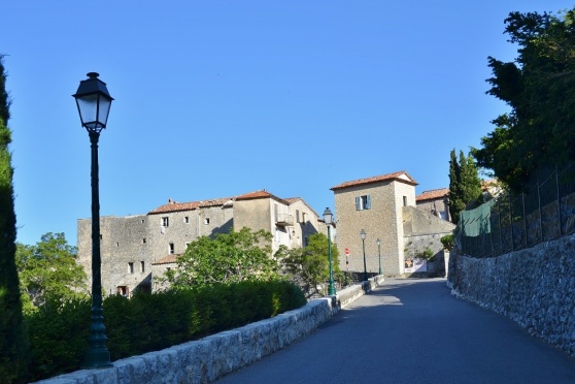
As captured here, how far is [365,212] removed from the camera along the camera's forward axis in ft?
223

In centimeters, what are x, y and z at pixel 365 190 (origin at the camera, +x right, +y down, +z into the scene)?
(851, -17, 6843)

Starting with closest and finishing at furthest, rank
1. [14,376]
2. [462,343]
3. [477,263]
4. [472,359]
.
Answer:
[14,376] → [472,359] → [462,343] → [477,263]

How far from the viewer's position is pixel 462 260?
31.7 metres

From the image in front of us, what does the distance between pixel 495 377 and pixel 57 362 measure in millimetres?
5772

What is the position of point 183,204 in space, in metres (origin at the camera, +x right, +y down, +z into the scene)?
(-11.98, 1.49, 72.18)

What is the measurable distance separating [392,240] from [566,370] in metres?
56.2

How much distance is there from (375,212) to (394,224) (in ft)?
9.75

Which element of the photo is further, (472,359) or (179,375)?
(472,359)

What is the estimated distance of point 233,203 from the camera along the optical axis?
65531mm

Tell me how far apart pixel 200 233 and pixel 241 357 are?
195ft

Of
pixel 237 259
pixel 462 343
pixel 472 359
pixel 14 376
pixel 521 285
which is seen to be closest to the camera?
pixel 14 376

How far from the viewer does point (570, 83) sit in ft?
36.4

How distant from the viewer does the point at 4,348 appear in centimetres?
592

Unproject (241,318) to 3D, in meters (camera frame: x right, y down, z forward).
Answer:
(-0.94, 2.60, 12.85)

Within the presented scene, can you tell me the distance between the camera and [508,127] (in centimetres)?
1777

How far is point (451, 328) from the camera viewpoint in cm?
1554

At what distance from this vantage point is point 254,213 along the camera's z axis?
2522 inches

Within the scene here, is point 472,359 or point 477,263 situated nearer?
point 472,359

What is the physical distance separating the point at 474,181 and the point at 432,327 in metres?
43.7

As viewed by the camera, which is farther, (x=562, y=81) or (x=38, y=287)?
(x=38, y=287)

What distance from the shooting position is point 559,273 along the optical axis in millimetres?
12189

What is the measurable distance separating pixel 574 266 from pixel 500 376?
3418mm
